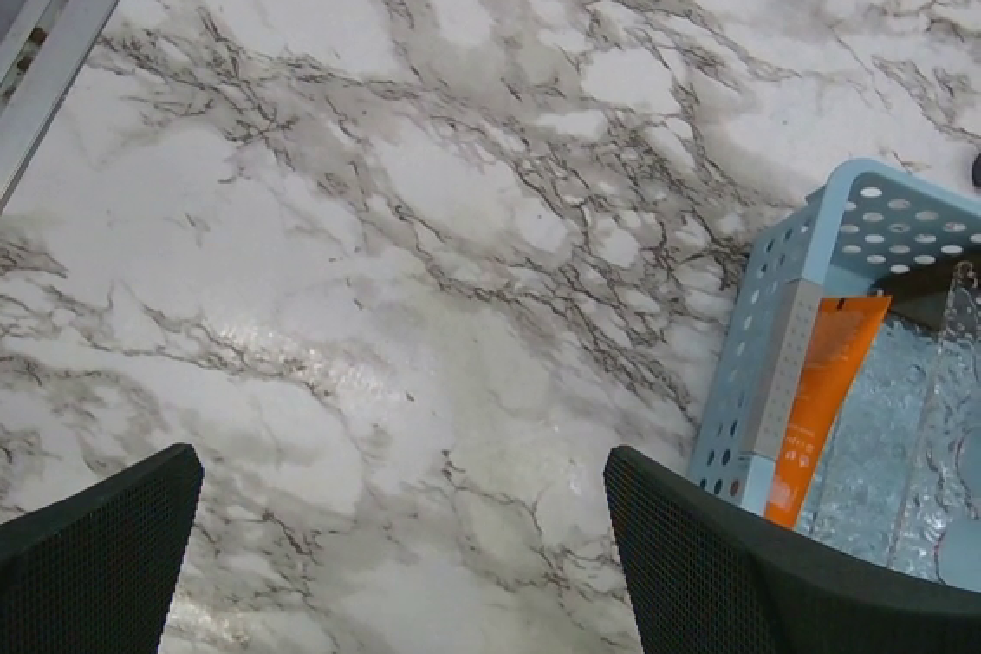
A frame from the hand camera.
Which way should a virtual pan shift the view, left or right, so that the blue basket at (879, 221) drifts toward the edge? left
Which edge of the image, right or left, is the gripper closer to than the orange tube at (848, 323) is? left
Counting pixel columns from the left edge, does the blue basket at (879, 221) come before the middle column? no
Swiping the orange tube at (848, 323) away from the gripper: left or right, from the camera's view? right
